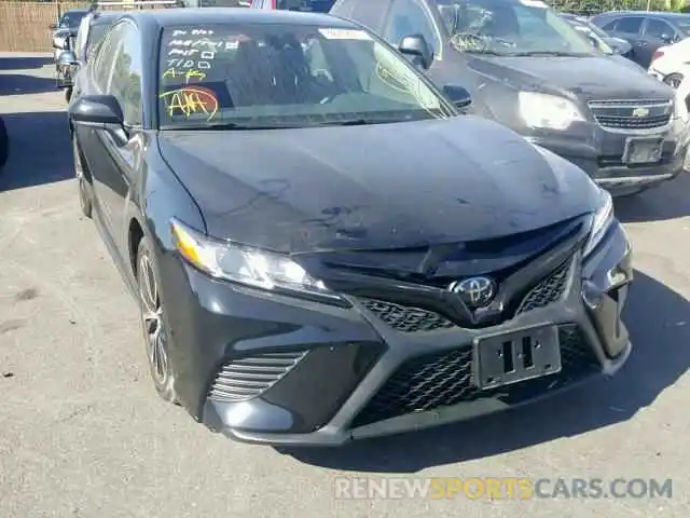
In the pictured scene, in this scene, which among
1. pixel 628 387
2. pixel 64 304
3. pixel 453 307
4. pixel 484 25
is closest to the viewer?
pixel 453 307

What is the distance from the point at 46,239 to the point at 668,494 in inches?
179

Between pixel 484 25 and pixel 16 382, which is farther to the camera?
pixel 484 25

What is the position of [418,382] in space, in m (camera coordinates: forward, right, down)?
(2.70, 0.26, 0.43)

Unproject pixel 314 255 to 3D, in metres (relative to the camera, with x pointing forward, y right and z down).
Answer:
(2.63, -0.10, -0.01)

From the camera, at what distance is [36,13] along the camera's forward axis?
28328 millimetres

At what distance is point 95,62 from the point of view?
5.42 m

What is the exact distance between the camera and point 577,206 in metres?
3.10

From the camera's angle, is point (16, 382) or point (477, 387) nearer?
point (477, 387)

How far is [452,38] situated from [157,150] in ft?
13.0

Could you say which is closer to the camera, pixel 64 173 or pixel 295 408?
pixel 295 408

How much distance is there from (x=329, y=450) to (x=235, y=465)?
1.21ft

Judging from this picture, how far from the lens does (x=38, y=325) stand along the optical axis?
13.9 ft

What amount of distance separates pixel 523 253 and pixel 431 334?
463 mm

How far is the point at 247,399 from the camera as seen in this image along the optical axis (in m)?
2.71

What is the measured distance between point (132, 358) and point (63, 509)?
116 centimetres

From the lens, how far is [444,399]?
2773 mm

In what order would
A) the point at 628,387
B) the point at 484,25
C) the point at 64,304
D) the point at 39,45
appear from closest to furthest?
the point at 628,387
the point at 64,304
the point at 484,25
the point at 39,45

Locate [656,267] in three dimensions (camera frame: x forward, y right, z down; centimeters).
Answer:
(509, 203, 5)

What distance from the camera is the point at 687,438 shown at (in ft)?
10.4

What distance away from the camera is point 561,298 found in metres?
2.87

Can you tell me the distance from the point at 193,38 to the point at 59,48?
11429mm

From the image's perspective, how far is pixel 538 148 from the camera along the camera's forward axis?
12.3 ft
